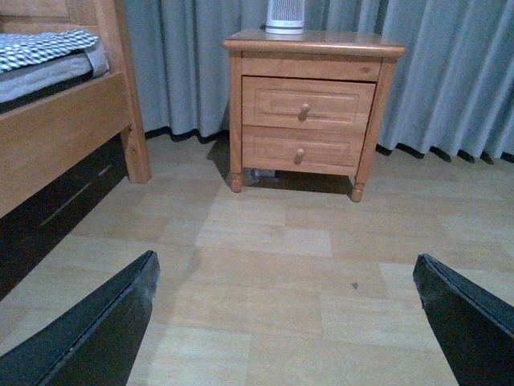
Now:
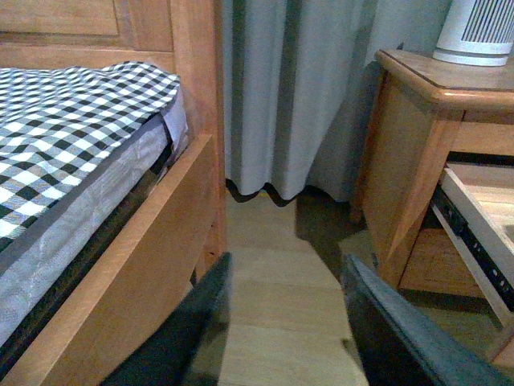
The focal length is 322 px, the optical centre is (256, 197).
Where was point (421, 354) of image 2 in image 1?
on the gripper
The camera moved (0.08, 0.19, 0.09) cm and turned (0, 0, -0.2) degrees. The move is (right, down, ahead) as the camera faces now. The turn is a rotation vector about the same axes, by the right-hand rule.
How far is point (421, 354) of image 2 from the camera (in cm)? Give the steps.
Match in image 1: it moves with the camera, so can't triangulate
Depth by eye ≈ 6.2 cm
